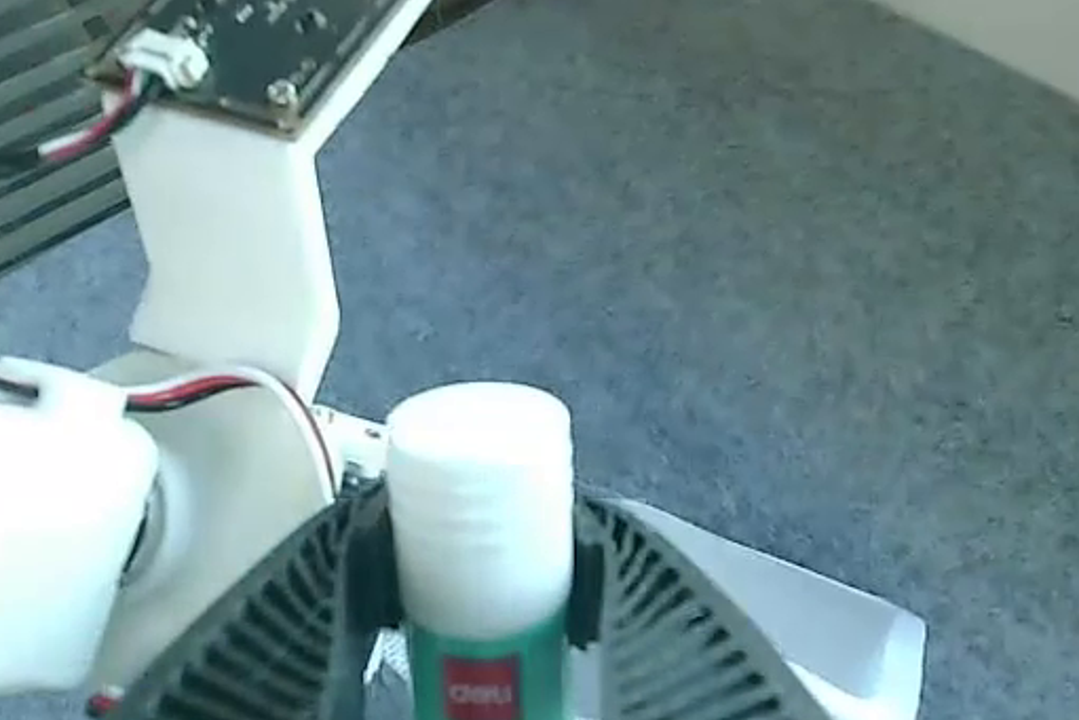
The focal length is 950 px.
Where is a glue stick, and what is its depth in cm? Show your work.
Location: (480, 450)
Edges: (405, 609), (565, 608)
Span in the image = √((565 - 405)² + (609 - 608)²) = 160 px
True span ≈ 2.0 cm
Depth = focal length · true span / span in the image = 950 · 2.0 / 160 = 11.9 cm
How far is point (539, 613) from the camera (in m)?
0.12
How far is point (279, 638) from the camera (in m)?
0.10
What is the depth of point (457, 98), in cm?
60.9
